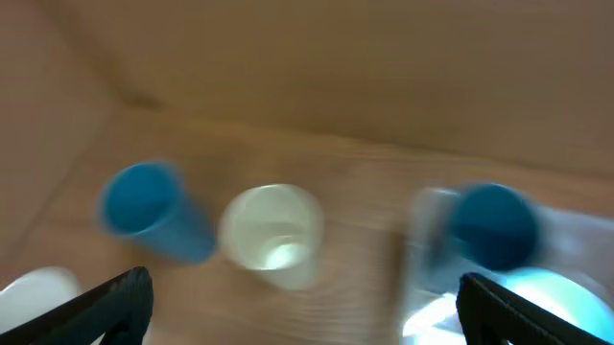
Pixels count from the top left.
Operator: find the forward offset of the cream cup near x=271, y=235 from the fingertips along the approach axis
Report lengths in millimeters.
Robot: 284
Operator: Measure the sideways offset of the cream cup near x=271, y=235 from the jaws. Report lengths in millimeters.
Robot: left by 50
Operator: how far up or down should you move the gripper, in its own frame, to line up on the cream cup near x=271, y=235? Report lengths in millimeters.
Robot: down by 199
